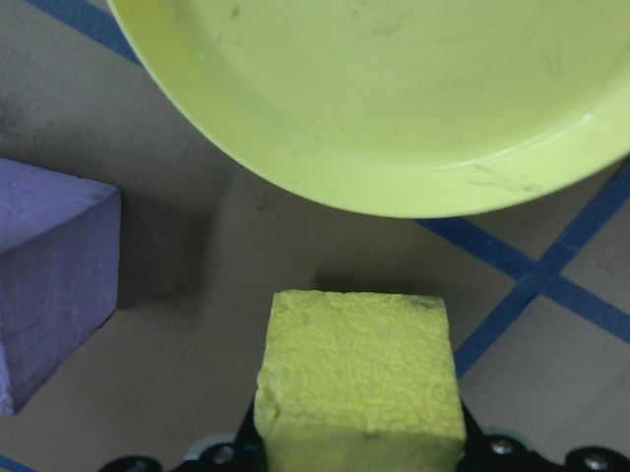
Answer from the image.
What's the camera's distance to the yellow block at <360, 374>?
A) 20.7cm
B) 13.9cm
B)
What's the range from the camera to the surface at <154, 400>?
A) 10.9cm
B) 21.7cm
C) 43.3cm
B)
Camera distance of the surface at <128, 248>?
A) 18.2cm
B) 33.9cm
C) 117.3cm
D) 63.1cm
A)
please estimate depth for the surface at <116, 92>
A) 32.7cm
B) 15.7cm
B)
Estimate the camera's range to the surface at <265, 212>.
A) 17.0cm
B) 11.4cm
A)
